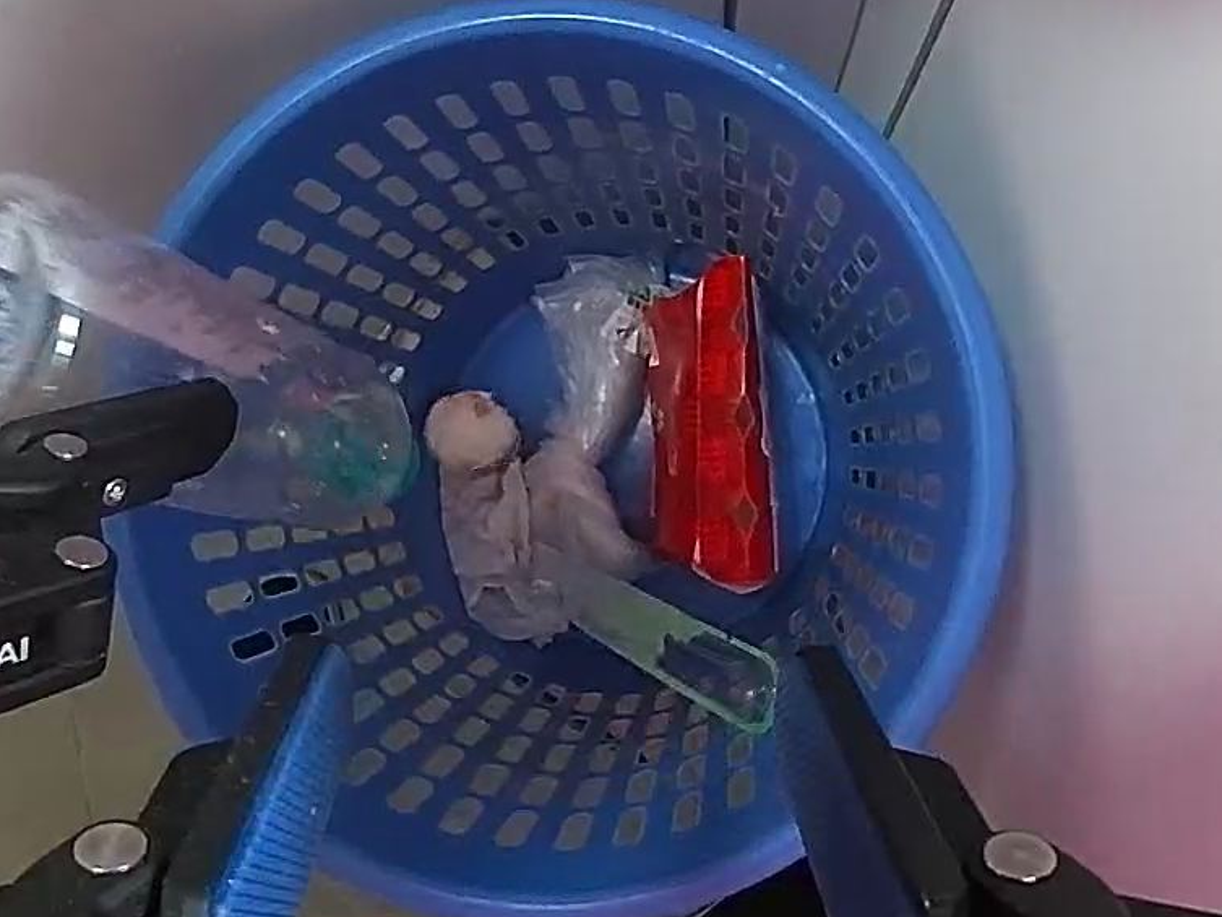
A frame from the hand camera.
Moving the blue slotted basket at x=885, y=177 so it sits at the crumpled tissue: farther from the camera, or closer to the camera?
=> Farther
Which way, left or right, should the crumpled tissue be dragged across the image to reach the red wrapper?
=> Right
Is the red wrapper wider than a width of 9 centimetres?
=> No
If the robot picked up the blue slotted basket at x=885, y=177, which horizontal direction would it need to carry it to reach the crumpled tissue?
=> Left
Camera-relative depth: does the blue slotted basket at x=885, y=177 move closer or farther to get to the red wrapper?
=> Farther
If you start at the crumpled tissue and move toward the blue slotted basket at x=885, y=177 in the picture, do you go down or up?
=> Up
